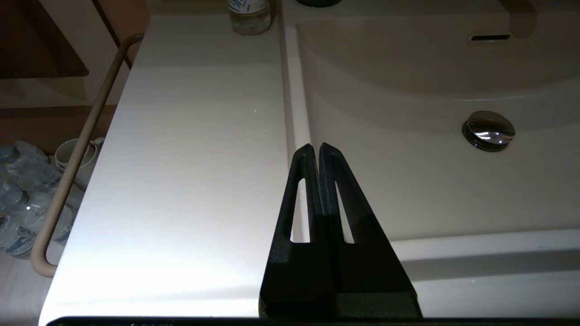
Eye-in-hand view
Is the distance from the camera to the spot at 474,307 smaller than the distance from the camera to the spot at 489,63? yes
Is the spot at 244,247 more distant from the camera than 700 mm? no
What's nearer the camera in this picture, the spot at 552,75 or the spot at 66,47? the spot at 552,75
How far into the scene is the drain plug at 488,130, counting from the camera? about 454 mm
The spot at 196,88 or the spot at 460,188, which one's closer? the spot at 460,188
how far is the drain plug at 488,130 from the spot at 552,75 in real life about 196 mm
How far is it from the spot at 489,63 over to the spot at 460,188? about 257 mm
